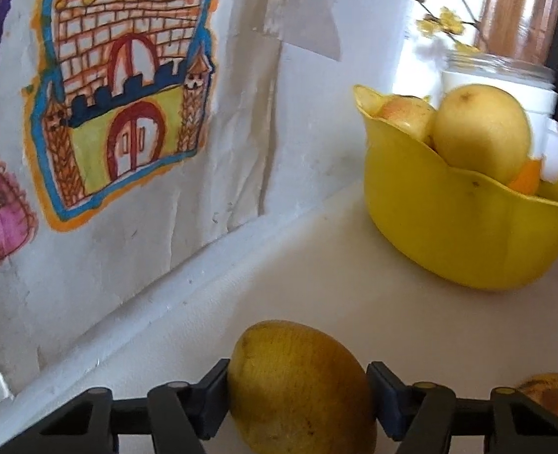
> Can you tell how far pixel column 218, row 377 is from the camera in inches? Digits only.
4.5
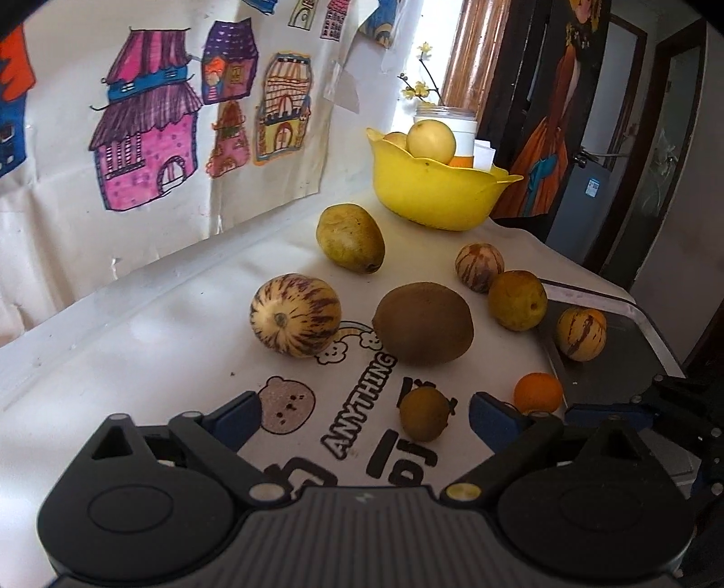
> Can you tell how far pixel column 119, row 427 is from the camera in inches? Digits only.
3.1
